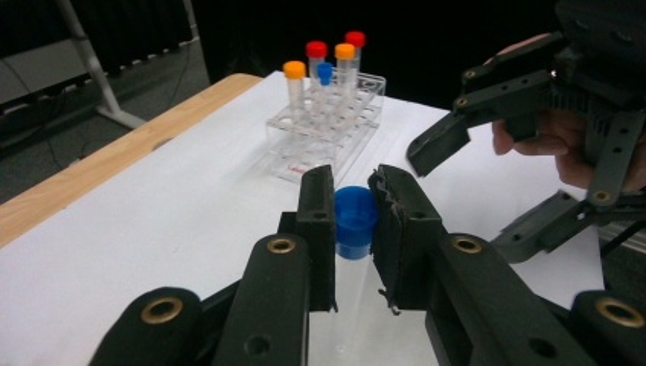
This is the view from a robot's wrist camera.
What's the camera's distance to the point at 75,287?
280 millimetres
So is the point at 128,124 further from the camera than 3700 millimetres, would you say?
no
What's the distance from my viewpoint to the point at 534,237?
143 millimetres
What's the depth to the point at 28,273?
290 millimetres
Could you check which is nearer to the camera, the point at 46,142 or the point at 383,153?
the point at 383,153
